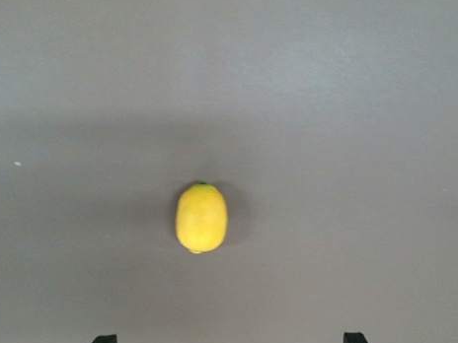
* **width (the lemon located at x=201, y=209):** 2.4 in.
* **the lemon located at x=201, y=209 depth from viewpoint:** 17.6 in.
